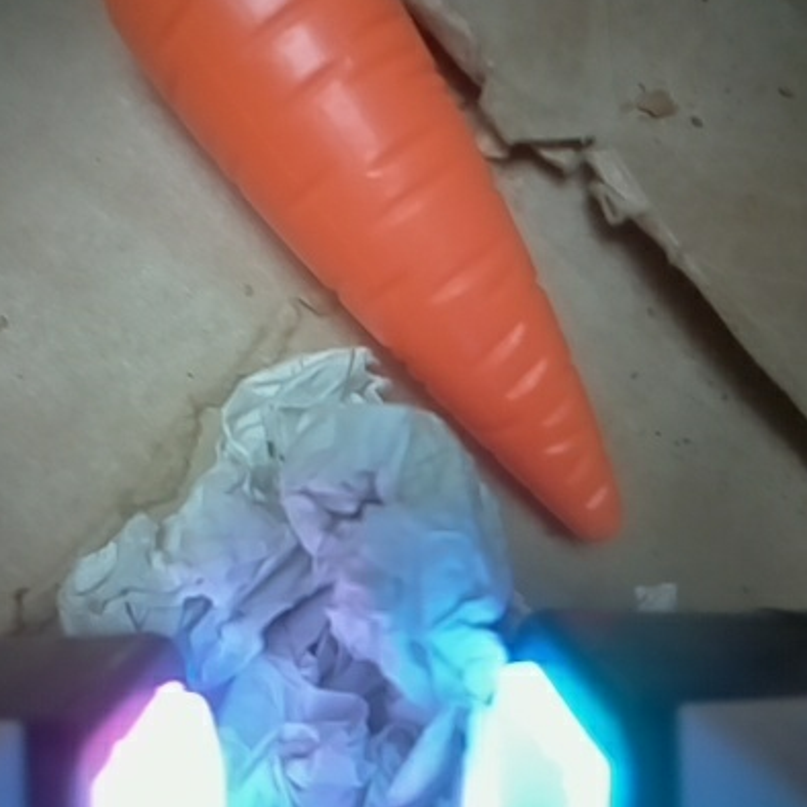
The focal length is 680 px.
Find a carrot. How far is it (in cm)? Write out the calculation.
Pixel: (371, 205)
Edge pixels: (308, 268), (480, 153)
Span in pixels = √((480 - 308)² + (268 - 153)²) = 207 px
Physical span ≈ 2.3 cm
Distance from the camera = focal length · physical span / span in pixels = 680 · 2.3 / 207 = 7.6 cm
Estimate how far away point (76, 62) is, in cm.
9.0
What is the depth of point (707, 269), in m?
0.09
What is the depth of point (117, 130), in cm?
8.9
